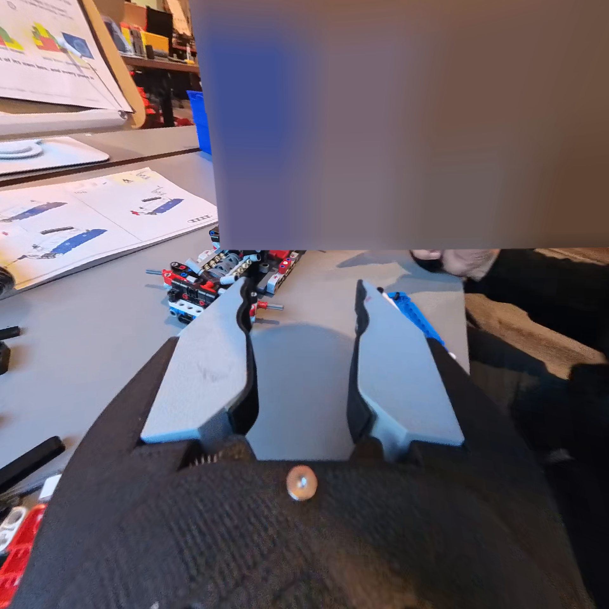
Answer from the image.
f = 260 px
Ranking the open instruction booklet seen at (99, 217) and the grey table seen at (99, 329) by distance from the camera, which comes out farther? the open instruction booklet
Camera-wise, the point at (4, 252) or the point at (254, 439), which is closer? the point at (254, 439)
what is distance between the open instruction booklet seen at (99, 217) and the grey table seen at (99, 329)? 0.182 m
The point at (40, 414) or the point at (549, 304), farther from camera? the point at (549, 304)
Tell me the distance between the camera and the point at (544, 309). 0.333 m
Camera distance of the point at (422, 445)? 0.060 m
